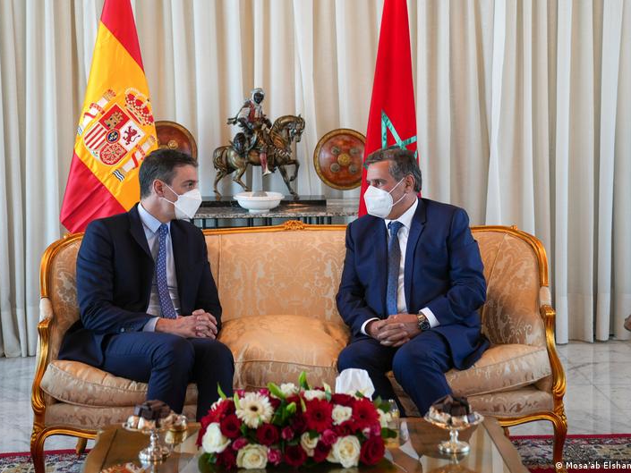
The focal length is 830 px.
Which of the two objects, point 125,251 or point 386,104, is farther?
point 386,104

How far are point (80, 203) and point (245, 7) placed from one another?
5.32ft

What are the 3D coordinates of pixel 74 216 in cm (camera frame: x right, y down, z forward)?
(-122, -10, 422)

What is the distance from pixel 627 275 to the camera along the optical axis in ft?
17.1

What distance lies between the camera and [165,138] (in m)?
4.72

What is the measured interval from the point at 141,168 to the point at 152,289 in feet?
1.57

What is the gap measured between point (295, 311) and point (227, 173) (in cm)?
144

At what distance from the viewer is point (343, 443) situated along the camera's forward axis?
203cm

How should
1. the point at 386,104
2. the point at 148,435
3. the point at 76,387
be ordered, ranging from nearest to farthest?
the point at 148,435
the point at 76,387
the point at 386,104

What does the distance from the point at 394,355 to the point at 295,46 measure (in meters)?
2.44

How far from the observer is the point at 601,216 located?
202 inches

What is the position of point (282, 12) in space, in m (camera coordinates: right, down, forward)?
(-0.19, -1.32, 4.89)

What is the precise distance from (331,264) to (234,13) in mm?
1951

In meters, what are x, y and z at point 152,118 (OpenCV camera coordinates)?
(-0.85, -0.62, 4.35)

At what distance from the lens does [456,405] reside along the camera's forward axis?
217 centimetres

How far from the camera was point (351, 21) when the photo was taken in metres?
4.94

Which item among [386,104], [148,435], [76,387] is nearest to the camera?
[148,435]

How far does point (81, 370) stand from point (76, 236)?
2.29 ft

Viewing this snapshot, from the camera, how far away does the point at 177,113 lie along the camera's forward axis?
16.0 feet

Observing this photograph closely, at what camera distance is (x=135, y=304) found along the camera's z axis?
319 centimetres

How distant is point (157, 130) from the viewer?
15.5 ft

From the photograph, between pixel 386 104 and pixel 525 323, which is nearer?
pixel 525 323

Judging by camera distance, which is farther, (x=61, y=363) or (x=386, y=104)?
(x=386, y=104)
